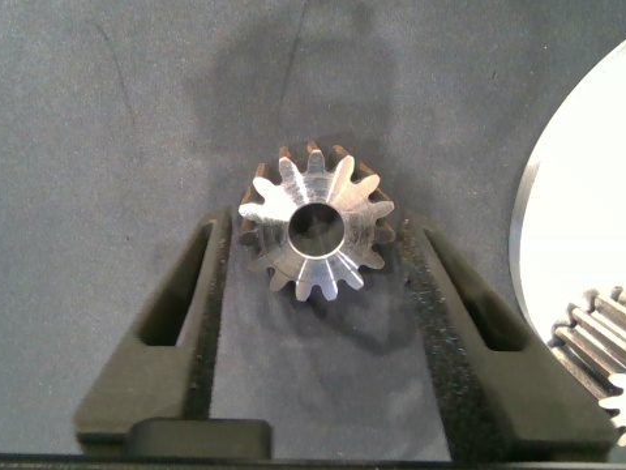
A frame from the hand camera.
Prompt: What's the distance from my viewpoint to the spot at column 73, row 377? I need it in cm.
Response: About 14.9 cm.

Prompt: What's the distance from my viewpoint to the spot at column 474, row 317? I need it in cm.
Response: About 9.1 cm.

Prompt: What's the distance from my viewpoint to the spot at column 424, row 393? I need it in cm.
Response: About 16.1 cm.

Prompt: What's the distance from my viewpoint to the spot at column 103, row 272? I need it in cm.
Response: About 13.7 cm.

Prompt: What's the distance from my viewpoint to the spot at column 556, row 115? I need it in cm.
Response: About 13.1 cm.

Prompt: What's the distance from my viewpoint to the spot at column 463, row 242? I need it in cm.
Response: About 14.3 cm.

